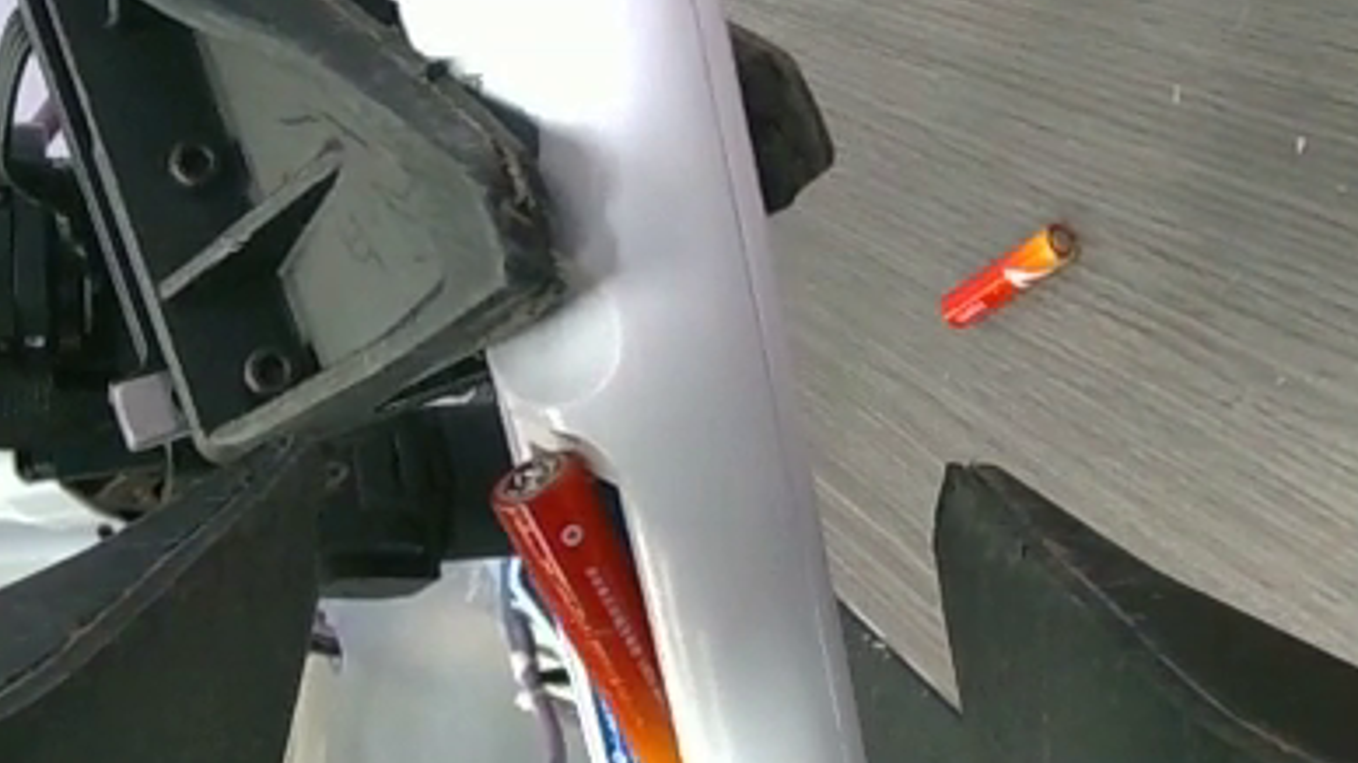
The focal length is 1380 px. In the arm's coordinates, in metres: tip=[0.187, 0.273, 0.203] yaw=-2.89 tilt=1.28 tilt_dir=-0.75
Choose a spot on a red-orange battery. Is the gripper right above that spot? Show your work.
Red-orange battery: pixel (551, 509)
Going straight down, the gripper lands at: (627, 472)
Gap right in the picture ≈ 0.004 m
Gap up in the picture ≈ -0.003 m
Picture right, in the arm's axes = (cos(yaw), sin(yaw)) = (cos(-2.89), sin(-2.89)) = (-0.969, -0.249)
Picture up, in the arm's axes = (-sin(yaw), cos(yaw)) = (0.249, -0.969)
Move = gap right × picture right + gap up × picture up = 0.004 × (-0.969, -0.249) + (-0.003) × (0.249, -0.969) = (-0.005, 0.002) m
New position = tip + move = (0.187, 0.273) + (-0.005, 0.002) = (0.182, 0.275) m
Length of the move = √((-0.005)² + 0.002²) = 0.005 m
Lined up (within 0.02 m)? 0.005 < 0.02, so yes
